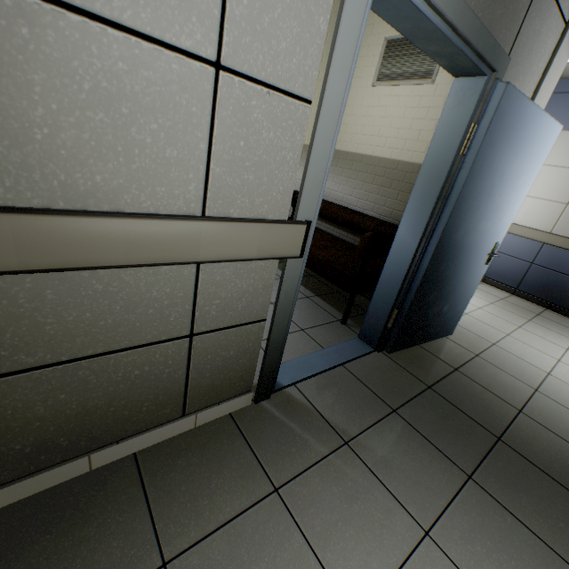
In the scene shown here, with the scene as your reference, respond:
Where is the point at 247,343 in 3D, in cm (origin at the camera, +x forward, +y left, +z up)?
(151, 20, -31)

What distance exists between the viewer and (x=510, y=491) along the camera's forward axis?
1.57m

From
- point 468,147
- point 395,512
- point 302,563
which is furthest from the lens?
point 468,147

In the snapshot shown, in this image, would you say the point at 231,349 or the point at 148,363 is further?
the point at 231,349

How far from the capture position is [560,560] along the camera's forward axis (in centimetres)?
131

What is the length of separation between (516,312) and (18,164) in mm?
5513

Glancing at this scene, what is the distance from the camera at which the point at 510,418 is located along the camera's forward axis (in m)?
2.11

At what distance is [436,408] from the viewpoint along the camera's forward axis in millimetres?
2045

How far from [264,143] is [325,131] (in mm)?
281

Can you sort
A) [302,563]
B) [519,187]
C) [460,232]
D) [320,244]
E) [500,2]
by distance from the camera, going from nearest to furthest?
1. [302,563]
2. [500,2]
3. [460,232]
4. [519,187]
5. [320,244]

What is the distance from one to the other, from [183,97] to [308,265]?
2289mm

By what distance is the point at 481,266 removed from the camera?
267 cm

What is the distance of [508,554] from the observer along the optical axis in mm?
1285

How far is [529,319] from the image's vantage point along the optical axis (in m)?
4.10

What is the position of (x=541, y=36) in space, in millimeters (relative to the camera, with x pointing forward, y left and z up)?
(1868, -1690, 1626)

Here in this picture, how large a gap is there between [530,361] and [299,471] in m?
2.93

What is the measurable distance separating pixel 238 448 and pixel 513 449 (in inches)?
70.0

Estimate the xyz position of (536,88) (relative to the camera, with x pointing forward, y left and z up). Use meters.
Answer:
(2.12, -1.88, 1.46)

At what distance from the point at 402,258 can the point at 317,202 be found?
1.21m

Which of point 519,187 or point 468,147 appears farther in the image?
point 519,187

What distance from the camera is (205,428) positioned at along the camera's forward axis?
5.05 feet

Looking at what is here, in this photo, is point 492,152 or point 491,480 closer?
point 491,480

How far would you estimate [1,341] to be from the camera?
0.86 meters
